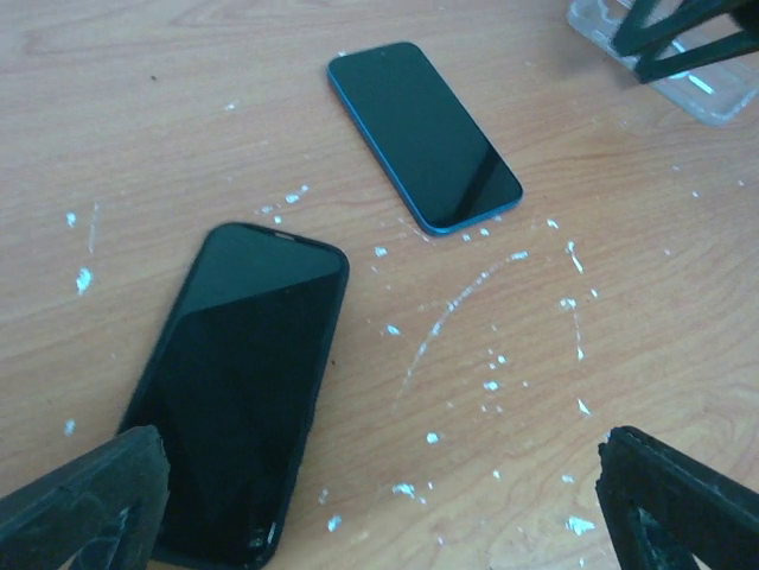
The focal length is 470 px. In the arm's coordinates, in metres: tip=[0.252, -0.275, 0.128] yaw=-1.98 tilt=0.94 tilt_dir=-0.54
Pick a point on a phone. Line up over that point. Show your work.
Phone: at (228, 388)
Going straight down, the gripper lands at: (335, 499)
Error right in the image ≈ -0.050 m
Error up in the image ≈ 0.044 m
Image right, in the arm's axes = (cos(yaw), sin(yaw)) = (cos(-1.98), sin(-1.98)) = (-0.398, -0.917)
Image up, in the arm's axes = (-sin(yaw), cos(yaw)) = (0.917, -0.398)
Move = error right × image right + error up × image up = -0.050 × (-0.398, -0.917) + 0.044 × (0.917, -0.398) = (0.060, 0.028) m
Goal = tip + move = (0.252, -0.275) + (0.060, 0.028) = (0.312, -0.247) m
Length of the move = √(0.060² + 0.028²) = 0.066 m
Lined up before the move (within 0.02 m)? 0.066 ≥ 0.02, so no
